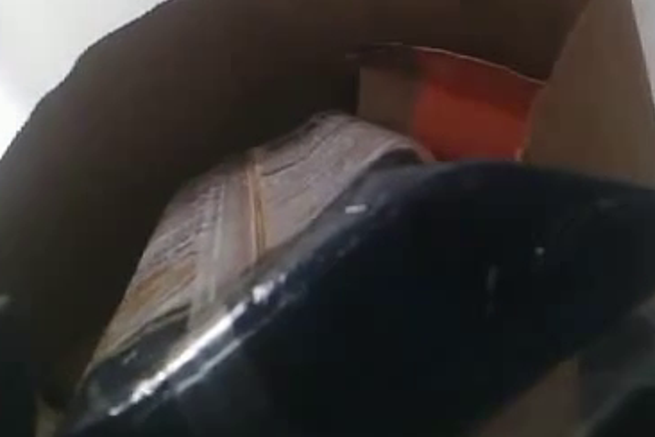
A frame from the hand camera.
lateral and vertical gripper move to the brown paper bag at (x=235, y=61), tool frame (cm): left 1.8 / down 3.7
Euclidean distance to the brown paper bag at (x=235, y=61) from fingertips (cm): 26.9
